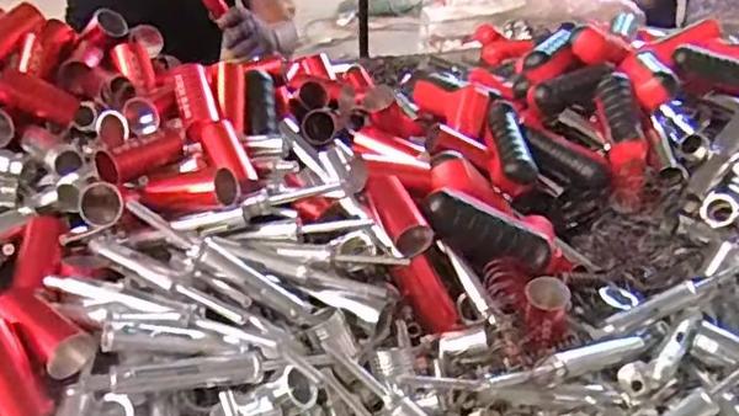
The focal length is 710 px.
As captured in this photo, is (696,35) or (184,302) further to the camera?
(696,35)

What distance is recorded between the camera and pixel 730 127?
0.737 m

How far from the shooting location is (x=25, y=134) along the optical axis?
1.839 feet

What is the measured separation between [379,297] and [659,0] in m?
1.679

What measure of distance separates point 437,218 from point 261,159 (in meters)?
0.146

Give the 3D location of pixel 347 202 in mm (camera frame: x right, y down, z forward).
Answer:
(-17, -4, 554)

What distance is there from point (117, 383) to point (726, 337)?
42.4cm

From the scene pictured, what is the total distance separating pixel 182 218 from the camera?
0.518 metres

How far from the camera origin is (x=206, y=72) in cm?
58.3

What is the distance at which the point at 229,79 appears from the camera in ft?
1.930

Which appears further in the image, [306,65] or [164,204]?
[306,65]

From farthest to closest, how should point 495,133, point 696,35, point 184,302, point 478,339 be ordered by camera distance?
point 696,35 → point 495,133 → point 478,339 → point 184,302

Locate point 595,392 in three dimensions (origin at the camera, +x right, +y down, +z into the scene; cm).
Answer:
(15.6, 12.7, 48.8)

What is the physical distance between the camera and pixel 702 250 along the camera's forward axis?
62.1 cm

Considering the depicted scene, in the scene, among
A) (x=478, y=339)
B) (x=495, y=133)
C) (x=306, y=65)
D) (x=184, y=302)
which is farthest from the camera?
(x=306, y=65)

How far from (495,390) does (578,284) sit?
0.133 meters

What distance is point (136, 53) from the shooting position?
608 mm

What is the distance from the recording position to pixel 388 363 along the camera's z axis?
0.474 meters

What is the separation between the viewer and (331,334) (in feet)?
1.568

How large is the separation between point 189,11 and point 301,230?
0.930 m

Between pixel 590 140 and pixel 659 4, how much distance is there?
1.328 meters

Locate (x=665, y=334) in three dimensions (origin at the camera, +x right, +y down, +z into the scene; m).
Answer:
(0.224, 0.095, 0.534)

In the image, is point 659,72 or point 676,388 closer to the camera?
point 676,388
